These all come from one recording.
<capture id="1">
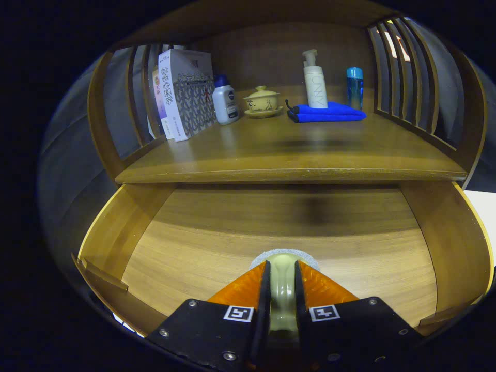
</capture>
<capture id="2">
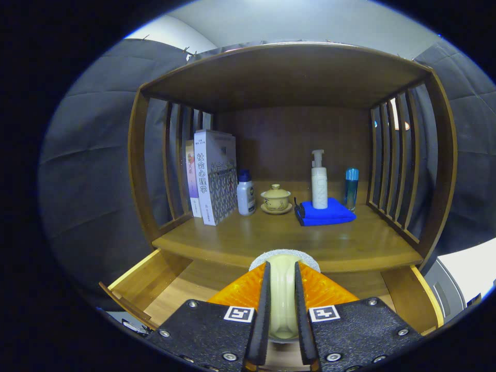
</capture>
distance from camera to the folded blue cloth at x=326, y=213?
Around 37 cm.
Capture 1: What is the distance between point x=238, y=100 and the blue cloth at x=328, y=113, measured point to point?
roughly 27 cm
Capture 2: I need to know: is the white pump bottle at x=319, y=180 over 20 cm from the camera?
yes
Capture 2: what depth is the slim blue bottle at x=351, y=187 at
I'd estimate 38 cm.
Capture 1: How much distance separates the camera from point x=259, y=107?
Roughly 31 cm.
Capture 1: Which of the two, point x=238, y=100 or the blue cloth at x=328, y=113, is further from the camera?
My answer is point x=238, y=100.
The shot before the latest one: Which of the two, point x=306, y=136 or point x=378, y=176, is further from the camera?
Point x=306, y=136.
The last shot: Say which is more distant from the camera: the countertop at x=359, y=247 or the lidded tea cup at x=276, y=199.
I think the lidded tea cup.
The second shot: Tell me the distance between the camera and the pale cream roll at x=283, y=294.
Approximately 9 cm.
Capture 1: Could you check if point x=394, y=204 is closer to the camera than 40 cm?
yes
